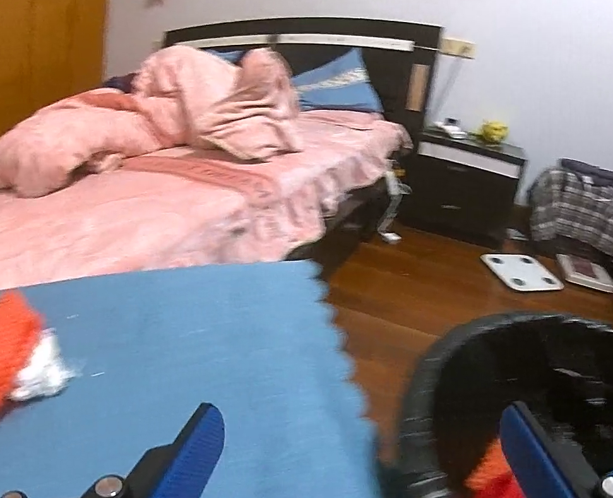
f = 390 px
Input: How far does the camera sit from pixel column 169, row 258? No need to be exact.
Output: About 65 centimetres.
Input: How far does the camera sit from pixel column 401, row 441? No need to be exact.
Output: About 20 centimetres.
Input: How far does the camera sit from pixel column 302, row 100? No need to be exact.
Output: About 185 centimetres.
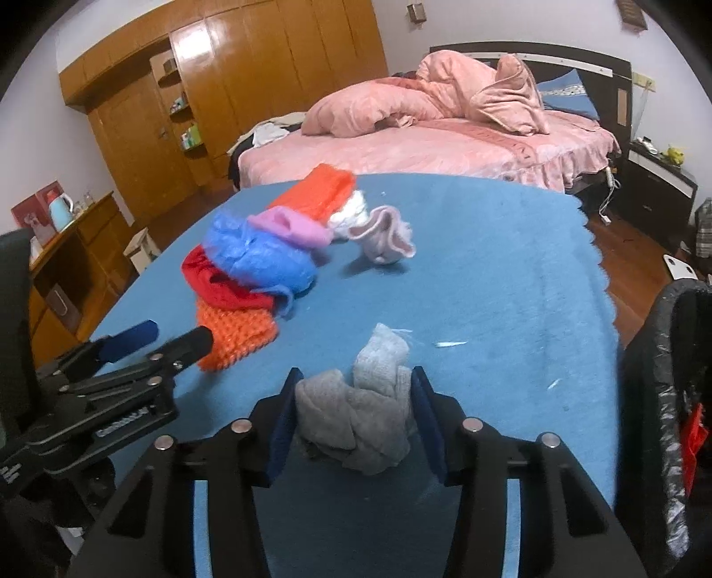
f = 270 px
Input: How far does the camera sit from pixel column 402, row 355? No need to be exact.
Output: About 12 centimetres.
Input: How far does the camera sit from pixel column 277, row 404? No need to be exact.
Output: About 9 centimetres.
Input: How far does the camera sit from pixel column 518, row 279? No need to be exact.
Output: About 18 centimetres.
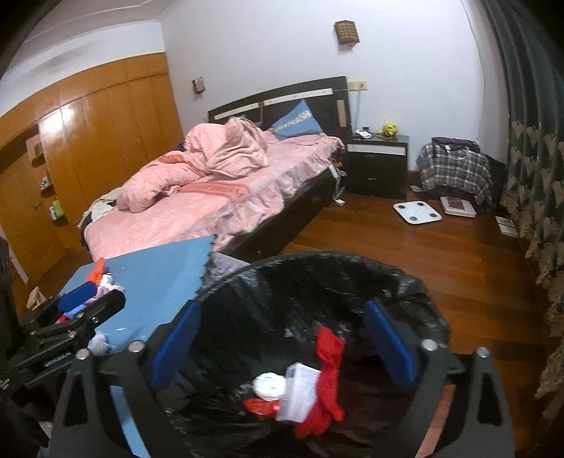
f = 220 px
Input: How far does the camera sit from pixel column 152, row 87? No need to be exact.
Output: About 234 centimetres.
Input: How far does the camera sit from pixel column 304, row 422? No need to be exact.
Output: About 23 centimetres.
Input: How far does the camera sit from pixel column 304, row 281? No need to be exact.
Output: About 35 centimetres.
